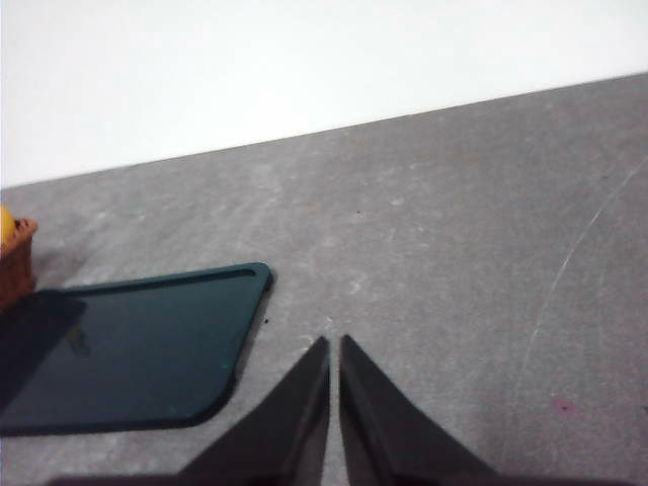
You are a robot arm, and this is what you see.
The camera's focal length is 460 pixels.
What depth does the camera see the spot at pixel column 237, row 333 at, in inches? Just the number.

13.1

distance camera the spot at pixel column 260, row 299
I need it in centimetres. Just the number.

36.7

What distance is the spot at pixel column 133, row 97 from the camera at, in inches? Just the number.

28.8

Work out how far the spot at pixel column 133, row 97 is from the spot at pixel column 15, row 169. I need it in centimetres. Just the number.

29.7

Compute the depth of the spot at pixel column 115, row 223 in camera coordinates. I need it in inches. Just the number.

23.2

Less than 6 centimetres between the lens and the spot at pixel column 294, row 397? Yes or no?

no

